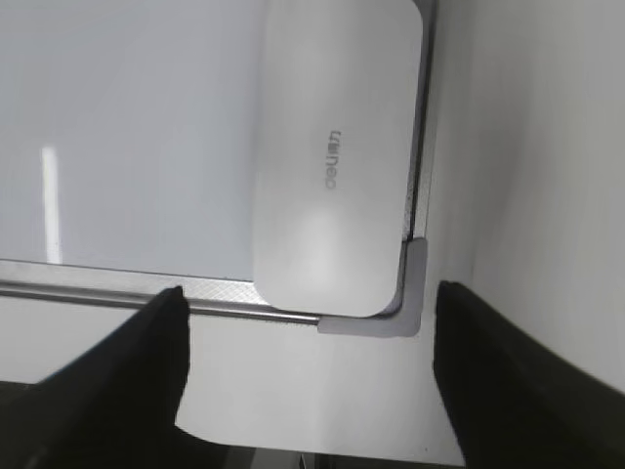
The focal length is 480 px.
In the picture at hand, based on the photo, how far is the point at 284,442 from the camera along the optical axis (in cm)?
26.0

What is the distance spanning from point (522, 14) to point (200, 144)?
0.525ft

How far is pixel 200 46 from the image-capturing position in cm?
22.6

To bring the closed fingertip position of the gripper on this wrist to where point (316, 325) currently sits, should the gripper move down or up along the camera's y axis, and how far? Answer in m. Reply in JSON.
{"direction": "down", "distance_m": 0.031}

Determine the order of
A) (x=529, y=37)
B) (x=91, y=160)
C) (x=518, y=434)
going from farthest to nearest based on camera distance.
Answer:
1. (x=91, y=160)
2. (x=529, y=37)
3. (x=518, y=434)

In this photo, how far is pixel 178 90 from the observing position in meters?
0.23

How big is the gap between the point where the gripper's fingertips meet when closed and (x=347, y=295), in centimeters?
9.2

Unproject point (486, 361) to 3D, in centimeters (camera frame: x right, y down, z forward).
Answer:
(3.2, 2.7, 9.1)

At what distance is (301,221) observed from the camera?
21.2 cm

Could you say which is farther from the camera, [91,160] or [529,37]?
[91,160]

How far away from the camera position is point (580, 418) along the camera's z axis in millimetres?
67

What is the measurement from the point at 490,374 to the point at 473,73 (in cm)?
16.9

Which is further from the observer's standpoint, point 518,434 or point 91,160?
point 91,160

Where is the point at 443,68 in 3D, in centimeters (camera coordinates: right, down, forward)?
(5.9, -6.8, 22.2)

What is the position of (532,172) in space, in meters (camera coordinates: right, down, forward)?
(0.103, -0.021, 0.227)

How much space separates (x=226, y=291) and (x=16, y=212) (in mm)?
115

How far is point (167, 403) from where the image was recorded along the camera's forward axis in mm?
105

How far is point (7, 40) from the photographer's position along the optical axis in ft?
0.77

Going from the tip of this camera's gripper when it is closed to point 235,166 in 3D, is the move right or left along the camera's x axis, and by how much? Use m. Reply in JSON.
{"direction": "left", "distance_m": 0.037}

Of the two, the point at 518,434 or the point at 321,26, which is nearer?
the point at 518,434

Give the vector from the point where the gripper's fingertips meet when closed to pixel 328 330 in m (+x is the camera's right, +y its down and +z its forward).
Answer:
(0.008, 0.030, 0.112)

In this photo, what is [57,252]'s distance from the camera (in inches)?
9.80

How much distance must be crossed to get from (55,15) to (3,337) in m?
0.17

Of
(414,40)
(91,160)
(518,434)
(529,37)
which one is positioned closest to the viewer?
(518,434)

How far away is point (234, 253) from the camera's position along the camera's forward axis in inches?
9.45

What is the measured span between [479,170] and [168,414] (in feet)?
0.58

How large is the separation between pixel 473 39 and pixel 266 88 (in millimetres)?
98
